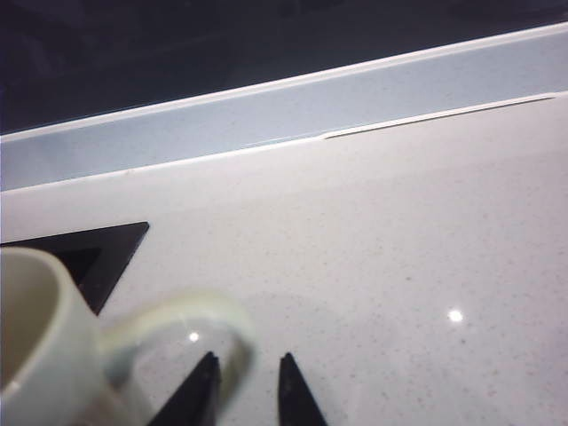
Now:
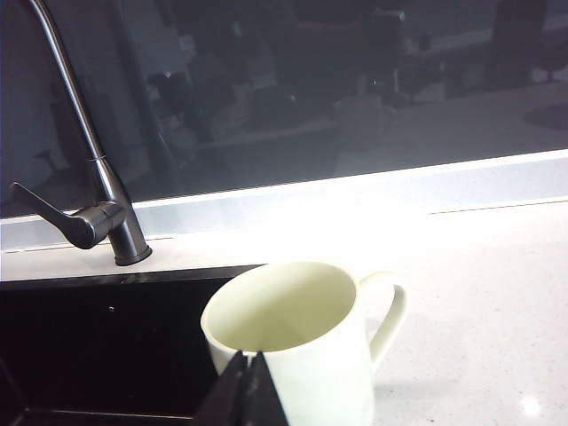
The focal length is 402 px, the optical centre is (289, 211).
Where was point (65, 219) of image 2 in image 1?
out of view
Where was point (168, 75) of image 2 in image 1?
out of view
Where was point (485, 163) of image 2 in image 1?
[397, 61]
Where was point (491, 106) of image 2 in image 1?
out of view
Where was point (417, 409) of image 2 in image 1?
out of view
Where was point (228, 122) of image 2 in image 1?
[26, 15]
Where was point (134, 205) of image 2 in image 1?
out of view
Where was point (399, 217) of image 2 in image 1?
[291, 145]
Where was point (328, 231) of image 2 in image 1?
[197, 171]
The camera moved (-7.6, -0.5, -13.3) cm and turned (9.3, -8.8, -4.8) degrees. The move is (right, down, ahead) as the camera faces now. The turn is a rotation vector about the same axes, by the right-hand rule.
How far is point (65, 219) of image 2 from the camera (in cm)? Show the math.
Match in image 1: out of view, so can't triangulate
Estimated depth: about 47.1 cm
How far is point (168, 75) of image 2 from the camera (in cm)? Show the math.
Match in image 1: out of view, so can't triangulate
Estimated depth: about 52.0 cm
